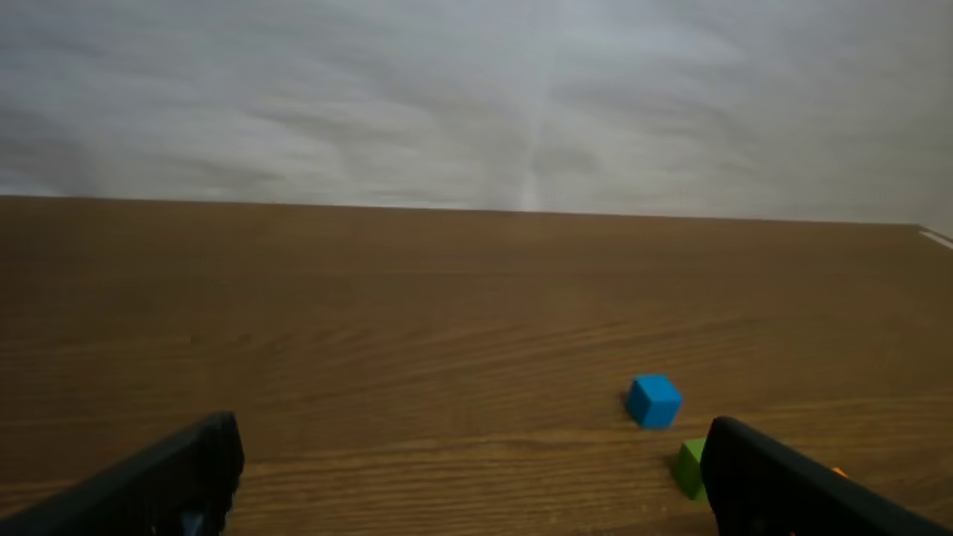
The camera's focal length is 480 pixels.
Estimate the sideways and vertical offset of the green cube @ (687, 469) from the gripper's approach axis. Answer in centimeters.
The gripper should go 13.2 cm to the right and 17.7 cm down.
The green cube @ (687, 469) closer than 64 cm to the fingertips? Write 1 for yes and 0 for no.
1
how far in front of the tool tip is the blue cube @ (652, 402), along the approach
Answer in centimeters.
Approximately 20.0 cm.
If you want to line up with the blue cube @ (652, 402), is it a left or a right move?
Confirmed: right.
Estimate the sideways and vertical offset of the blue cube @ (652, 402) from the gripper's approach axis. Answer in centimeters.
The sideways and vertical offset from the gripper's axis to the blue cube @ (652, 402) is 12.0 cm to the right and 16.3 cm down.
